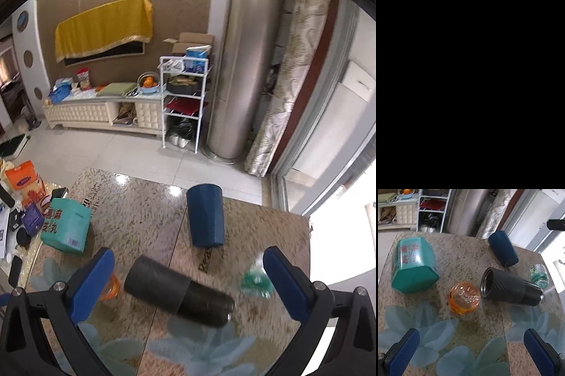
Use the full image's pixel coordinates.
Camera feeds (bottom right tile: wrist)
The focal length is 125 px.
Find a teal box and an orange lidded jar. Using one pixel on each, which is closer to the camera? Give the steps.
Teal box: at (412, 268), depth ≈ 20.3 cm
Orange lidded jar: at (464, 297), depth ≈ 25.3 cm
Depths: 20.3 < 25.3
Closer to the camera: teal box
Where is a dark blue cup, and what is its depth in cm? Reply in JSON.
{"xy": [503, 250], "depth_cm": 38.2}
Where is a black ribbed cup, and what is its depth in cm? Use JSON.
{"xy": [508, 287], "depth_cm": 28.1}
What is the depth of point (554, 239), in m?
1.287
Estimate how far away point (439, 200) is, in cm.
112.2
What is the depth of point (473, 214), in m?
1.243
